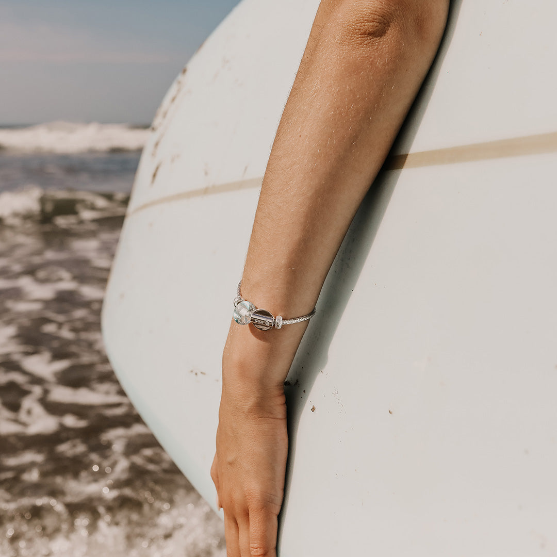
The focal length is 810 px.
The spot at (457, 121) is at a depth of 0.588 meters.
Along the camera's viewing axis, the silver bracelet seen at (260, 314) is 0.631 meters out.
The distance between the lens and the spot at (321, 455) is 0.631 meters.
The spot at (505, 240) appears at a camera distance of 0.537 meters.
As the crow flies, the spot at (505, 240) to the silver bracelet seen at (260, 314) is 0.196 meters.
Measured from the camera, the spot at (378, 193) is 0.636 meters away.
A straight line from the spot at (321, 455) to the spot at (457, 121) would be 0.273 meters long.
